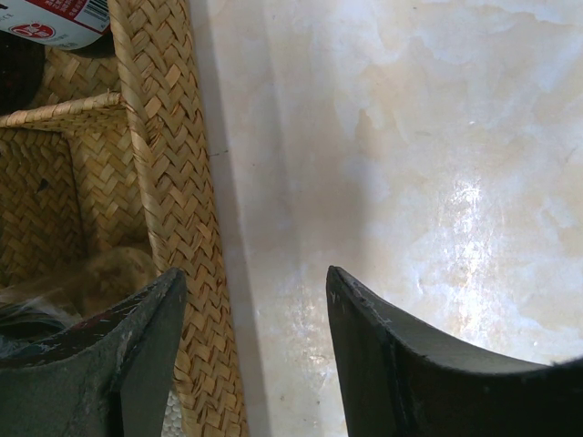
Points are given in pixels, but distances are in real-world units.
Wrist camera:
The vector from pixel [517, 335] to pixel [281, 29] has a length of 7.0 in.
Pixel [367, 95] appears at a camera distance of 7.1 in.
Pixel [517, 335] sits 7.2 in from the camera.
